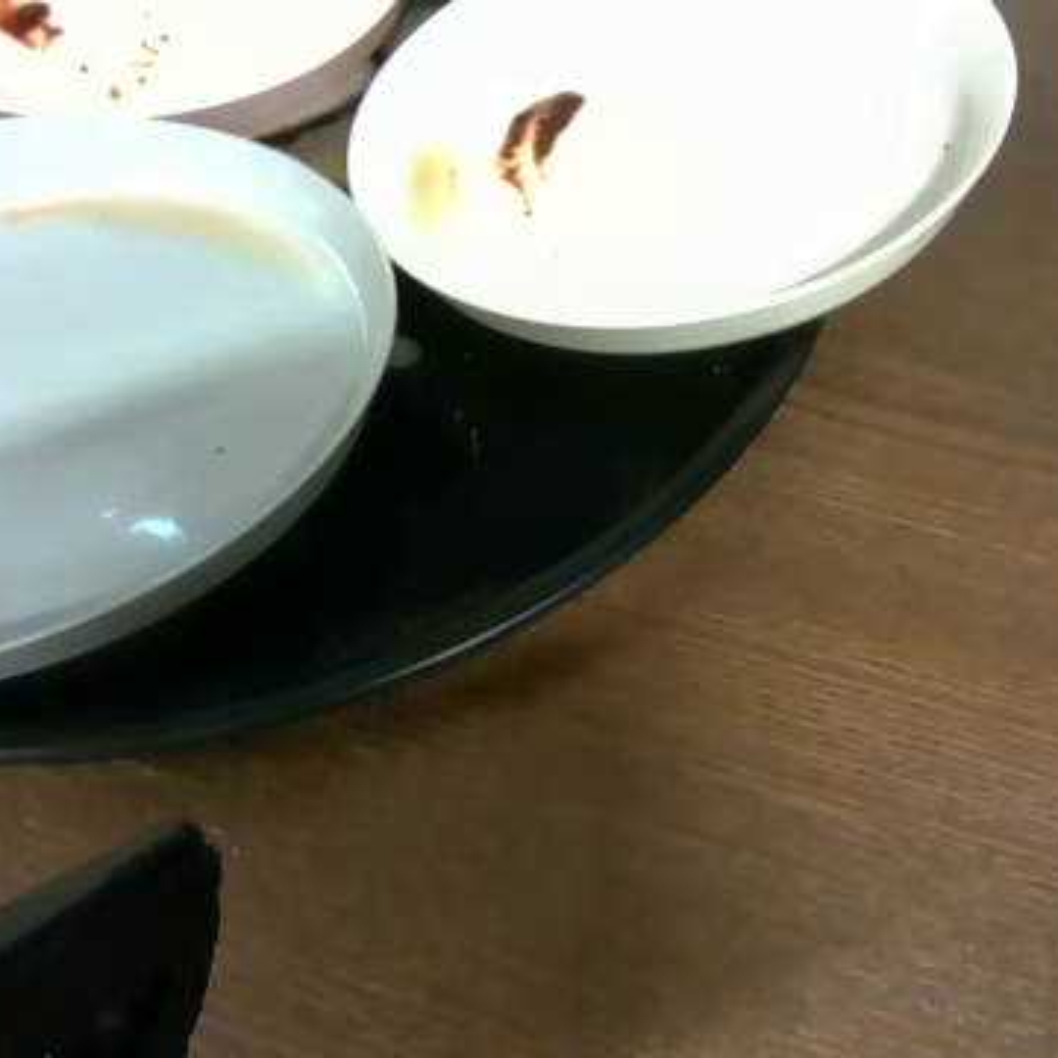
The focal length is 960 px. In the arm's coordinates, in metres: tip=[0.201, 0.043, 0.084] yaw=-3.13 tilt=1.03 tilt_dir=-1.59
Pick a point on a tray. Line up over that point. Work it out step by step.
Tray: at (504, 559)
Spot straight below the gripper: (639, 1011)
Gap right in the picture ≈ -0.034 m
Gap up in the picture ≈ 0.092 m
Picture right, in the arm's axes = (cos(yaw), sin(yaw)) = (cos(-3.13), sin(-3.13)) = (-1.000, -0.012)
Picture up, in the arm's axes = (-sin(yaw), cos(yaw)) = (0.012, -1.000)
Move = gap right × picture right + gap up × picture up = -0.034 × (-1.000, -0.012) + 0.092 × (0.012, -1.000) = (0.035, -0.092) m
New position = tip + move = (0.201, 0.043) + (0.035, -0.092) = (0.236, -0.049) m
Distance to move = √(0.035² + (-0.092)²) = 0.098 m
Lined up already (within 0.02 m)? 0.098 ≥ 0.02, so no
